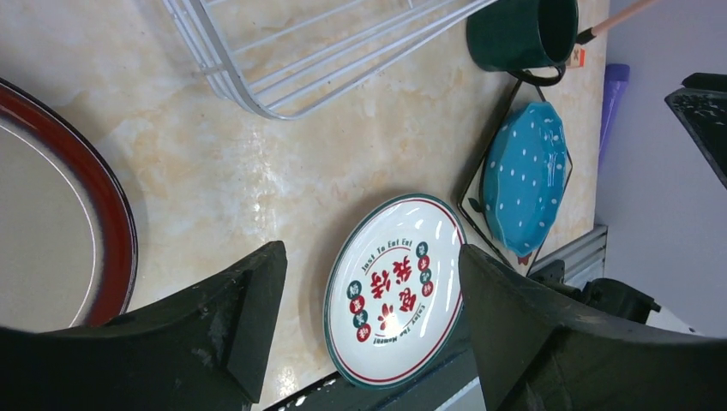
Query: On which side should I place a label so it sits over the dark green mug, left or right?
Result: right
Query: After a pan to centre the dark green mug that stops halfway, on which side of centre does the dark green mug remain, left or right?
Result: right
